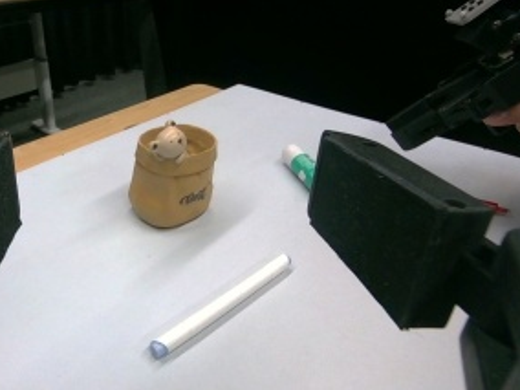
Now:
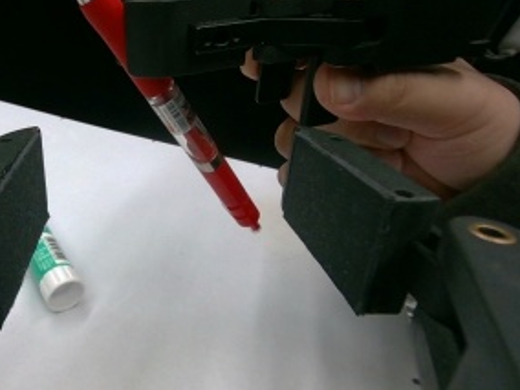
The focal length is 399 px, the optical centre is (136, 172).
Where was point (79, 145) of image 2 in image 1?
[317, 120]
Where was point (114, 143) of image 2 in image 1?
[345, 121]
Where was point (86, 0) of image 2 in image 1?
moved
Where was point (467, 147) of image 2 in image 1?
out of view
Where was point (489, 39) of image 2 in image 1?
out of view
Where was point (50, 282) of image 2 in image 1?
hidden
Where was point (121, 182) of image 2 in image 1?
hidden
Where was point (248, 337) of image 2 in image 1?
hidden
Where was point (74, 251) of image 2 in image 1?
hidden
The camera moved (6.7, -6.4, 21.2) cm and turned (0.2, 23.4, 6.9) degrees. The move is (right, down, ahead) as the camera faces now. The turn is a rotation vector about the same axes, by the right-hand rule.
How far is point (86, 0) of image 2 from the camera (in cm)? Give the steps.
Same point in image 1: it moved, so can't triangulate
Depth ≈ 12.3 cm
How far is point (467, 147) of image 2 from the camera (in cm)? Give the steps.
Same point in image 1: out of view, so can't triangulate
Depth ≈ 15.3 cm
